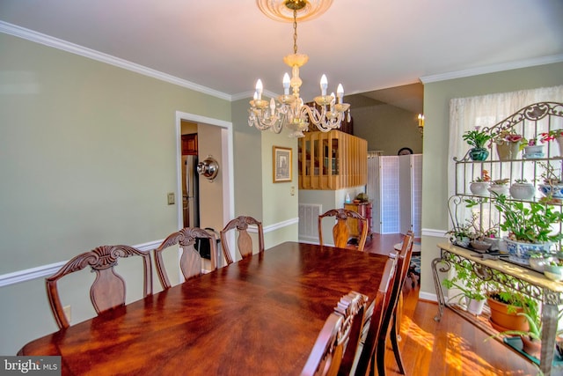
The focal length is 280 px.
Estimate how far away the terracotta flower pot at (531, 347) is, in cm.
188.6
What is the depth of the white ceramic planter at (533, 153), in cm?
204.7
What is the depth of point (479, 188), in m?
2.480
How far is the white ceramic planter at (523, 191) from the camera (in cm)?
207.2
